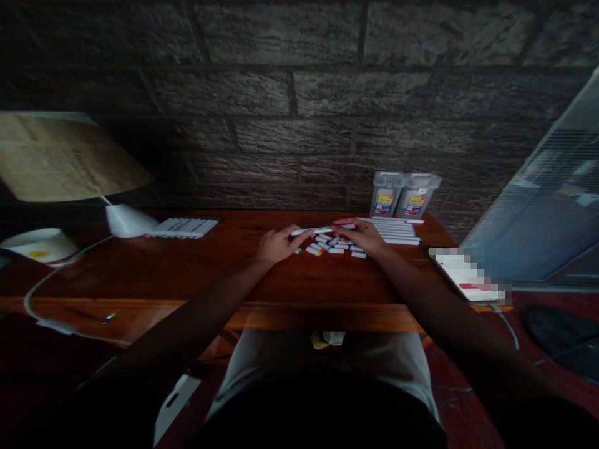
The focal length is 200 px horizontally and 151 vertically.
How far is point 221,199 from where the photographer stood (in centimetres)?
69.5

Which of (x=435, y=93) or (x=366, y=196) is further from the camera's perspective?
(x=366, y=196)

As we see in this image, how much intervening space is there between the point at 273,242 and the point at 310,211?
0.300 m

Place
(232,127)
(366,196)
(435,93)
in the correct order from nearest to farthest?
(435,93)
(232,127)
(366,196)

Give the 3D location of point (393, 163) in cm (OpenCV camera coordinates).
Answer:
(25.7, -22.0, 51.0)

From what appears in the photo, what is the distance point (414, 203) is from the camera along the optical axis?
1.656ft

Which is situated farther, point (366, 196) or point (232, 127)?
point (366, 196)

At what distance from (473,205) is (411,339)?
1.787 feet

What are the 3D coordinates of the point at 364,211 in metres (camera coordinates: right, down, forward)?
(0.216, -0.058, 0.629)

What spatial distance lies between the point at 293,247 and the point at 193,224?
32.0 centimetres

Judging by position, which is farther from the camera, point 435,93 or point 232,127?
point 232,127

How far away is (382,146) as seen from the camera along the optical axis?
1.593 ft

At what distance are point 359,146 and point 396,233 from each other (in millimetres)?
314

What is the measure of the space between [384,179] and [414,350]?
518mm

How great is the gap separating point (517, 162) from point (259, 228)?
73.6 centimetres

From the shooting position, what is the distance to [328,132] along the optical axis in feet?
1.597

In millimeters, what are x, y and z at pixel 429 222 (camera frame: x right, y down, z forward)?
(379, -10, 529)

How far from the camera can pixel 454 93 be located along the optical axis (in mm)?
383

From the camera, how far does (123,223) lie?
22.02 inches

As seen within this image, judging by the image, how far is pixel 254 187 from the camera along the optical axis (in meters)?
0.639

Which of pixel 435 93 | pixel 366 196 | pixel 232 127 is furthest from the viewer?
pixel 366 196

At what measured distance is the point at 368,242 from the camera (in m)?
0.374

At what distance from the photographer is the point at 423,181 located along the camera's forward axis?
18.08 inches
